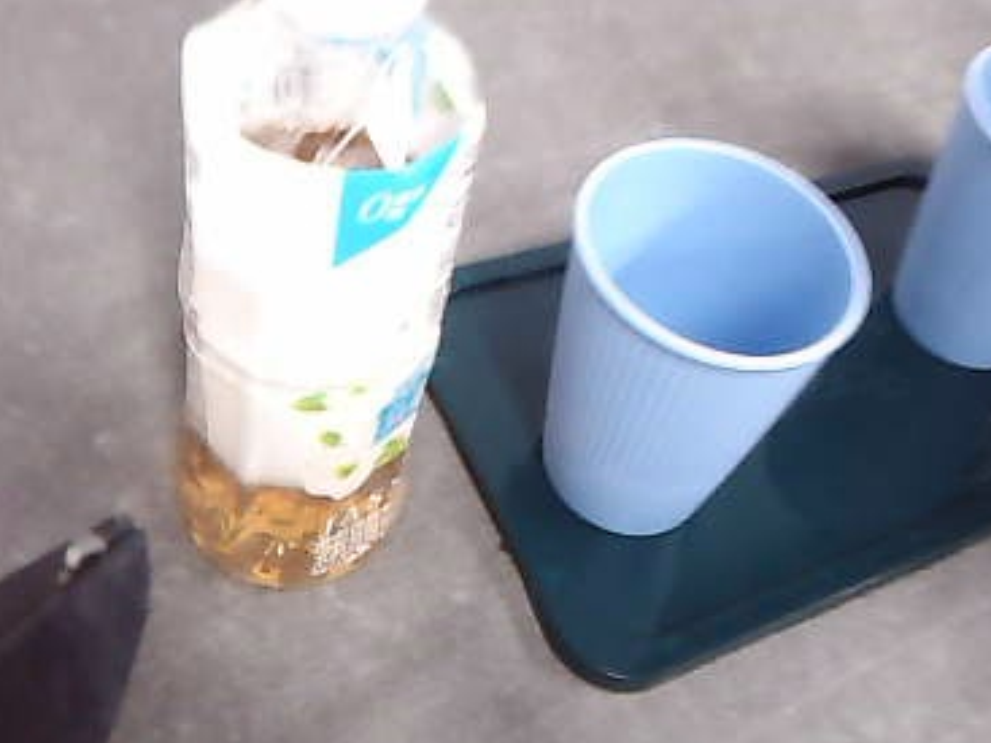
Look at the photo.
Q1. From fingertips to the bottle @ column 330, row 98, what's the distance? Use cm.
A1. 15 cm

